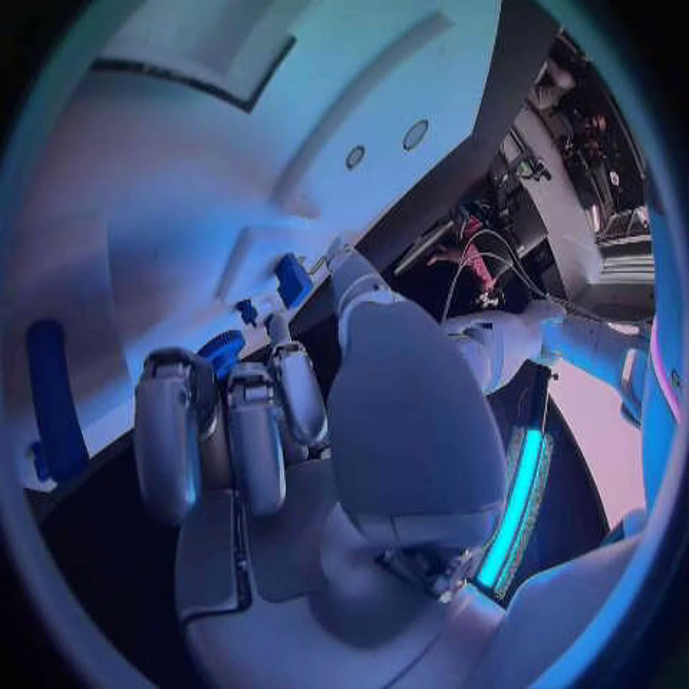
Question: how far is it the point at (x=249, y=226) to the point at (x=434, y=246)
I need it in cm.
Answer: ~158.9 cm

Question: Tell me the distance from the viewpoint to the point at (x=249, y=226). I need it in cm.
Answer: Close to 8.9 cm.

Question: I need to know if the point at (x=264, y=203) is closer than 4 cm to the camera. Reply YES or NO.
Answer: NO

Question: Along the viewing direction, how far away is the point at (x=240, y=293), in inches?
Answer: The depth is 4.9 in.

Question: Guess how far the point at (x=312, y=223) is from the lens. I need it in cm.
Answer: Its depth is about 12.1 cm.

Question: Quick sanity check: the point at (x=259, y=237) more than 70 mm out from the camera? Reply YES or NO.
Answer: YES

